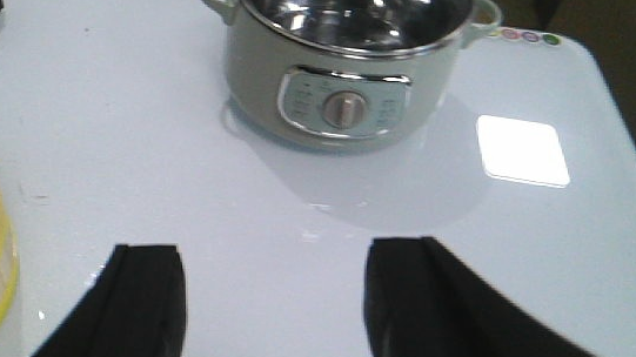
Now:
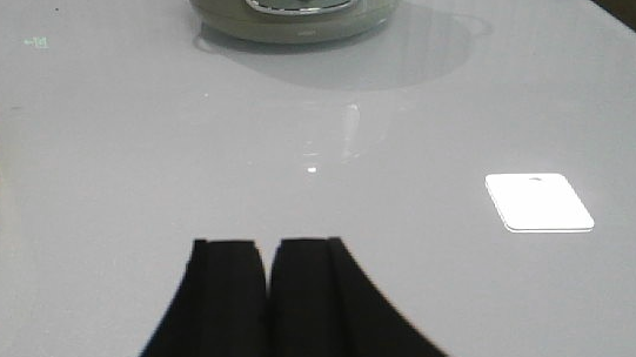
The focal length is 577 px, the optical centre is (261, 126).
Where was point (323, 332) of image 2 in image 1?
on the gripper
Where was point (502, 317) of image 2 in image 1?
out of view
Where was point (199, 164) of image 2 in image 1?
[209, 323]
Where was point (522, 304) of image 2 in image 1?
out of view
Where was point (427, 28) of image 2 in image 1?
[455, 139]
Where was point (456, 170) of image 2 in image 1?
out of view
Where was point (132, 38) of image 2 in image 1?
[160, 95]
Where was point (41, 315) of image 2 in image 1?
out of view
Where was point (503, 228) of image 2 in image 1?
out of view
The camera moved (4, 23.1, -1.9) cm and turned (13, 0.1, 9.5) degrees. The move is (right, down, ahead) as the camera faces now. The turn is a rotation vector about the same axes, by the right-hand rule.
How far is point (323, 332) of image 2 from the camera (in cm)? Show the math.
In image 1: it moves with the camera, so can't triangulate
Depth by eye ≈ 9.1 cm
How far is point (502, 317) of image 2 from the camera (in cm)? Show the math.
In image 1: out of view, so can't triangulate
Depth by eye ≈ 30.5 cm
